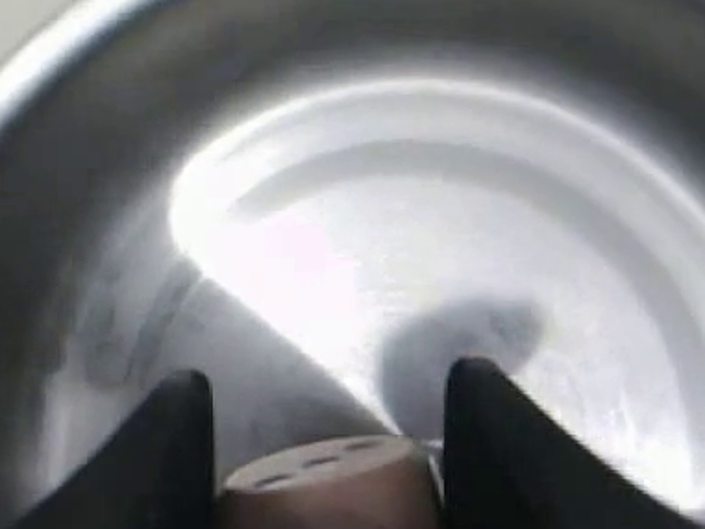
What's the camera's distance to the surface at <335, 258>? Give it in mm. I'd estimate 179 millimeters.
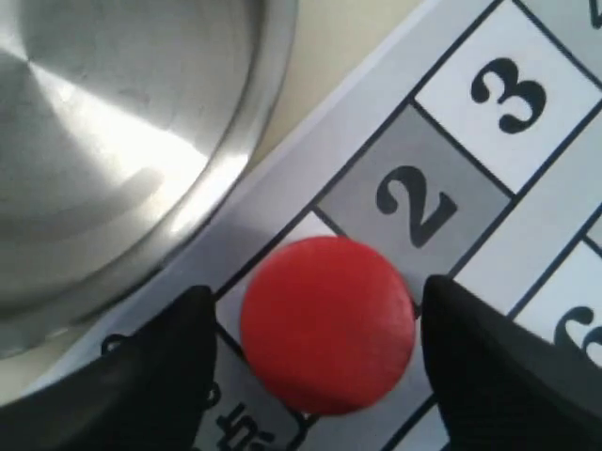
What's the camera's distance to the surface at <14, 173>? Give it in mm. I'd estimate 148 millimeters.
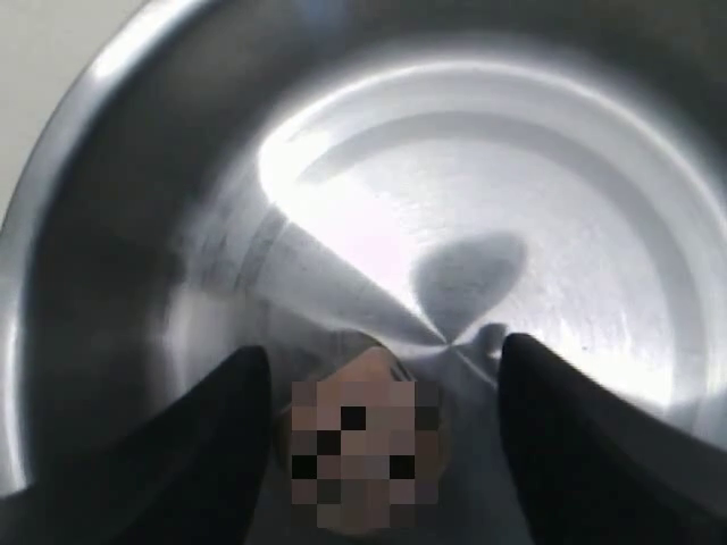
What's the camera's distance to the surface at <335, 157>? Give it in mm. I'd estimate 142 millimeters.
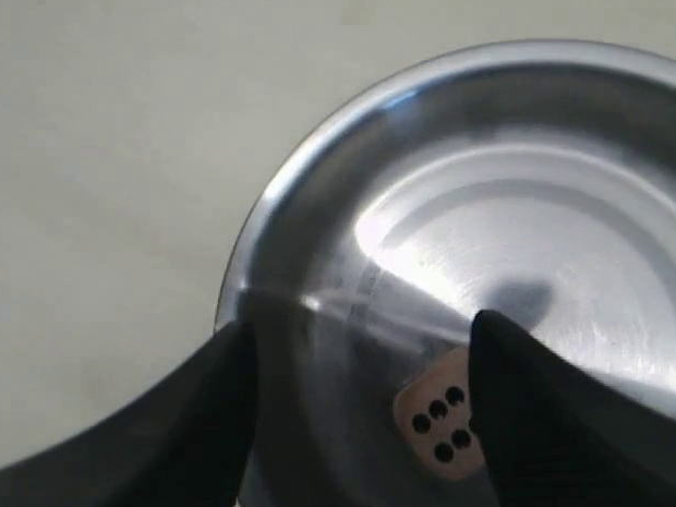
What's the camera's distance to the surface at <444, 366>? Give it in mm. I'd estimate 166 millimeters.
